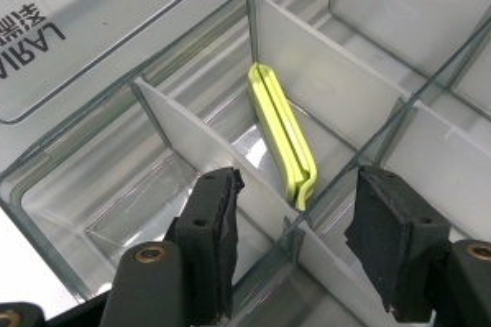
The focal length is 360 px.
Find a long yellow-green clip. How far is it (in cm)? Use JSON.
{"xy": [288, 145], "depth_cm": 12.6}
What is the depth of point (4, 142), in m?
0.14
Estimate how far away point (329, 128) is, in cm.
14.2
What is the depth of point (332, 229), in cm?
12.8
